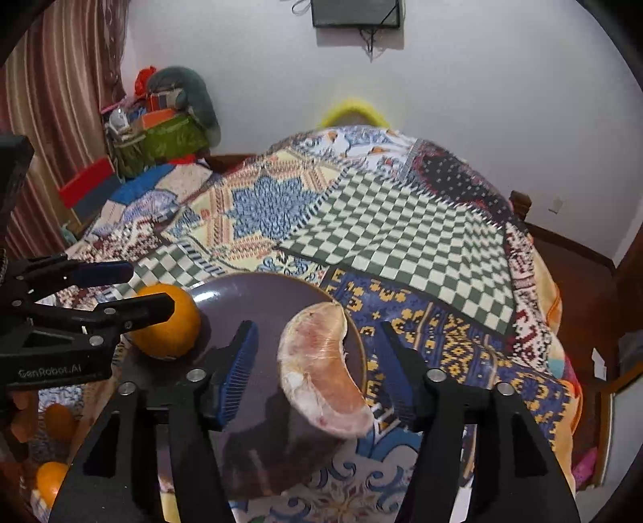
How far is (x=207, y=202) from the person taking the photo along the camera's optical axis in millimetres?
323

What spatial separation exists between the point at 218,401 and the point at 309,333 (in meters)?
0.10

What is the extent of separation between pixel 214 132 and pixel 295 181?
1.43 metres

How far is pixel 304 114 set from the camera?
1152mm

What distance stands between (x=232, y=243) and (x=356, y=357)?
0.20 m

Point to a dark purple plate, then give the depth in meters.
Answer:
[249, 298], 0.214 meters

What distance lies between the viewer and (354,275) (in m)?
0.23

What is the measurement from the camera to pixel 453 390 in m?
0.07

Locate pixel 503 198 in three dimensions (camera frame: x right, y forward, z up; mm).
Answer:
(343, 342, 123)

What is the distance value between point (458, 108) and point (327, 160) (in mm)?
987

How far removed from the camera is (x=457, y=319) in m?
0.20

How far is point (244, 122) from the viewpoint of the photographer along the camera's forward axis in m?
1.28

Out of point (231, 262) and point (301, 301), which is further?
point (231, 262)

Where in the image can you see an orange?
(169, 326)

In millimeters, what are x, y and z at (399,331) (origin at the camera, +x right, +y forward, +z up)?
(68, 188, -52)

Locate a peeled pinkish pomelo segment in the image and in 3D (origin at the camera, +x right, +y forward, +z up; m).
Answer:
[322, 370], at (0.005, 0.141, -0.063)

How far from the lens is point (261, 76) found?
40.93 inches

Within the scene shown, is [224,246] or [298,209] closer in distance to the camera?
[224,246]

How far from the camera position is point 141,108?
1.05m

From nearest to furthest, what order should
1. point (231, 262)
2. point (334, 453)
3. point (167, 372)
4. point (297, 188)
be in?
point (334, 453) < point (167, 372) < point (231, 262) < point (297, 188)
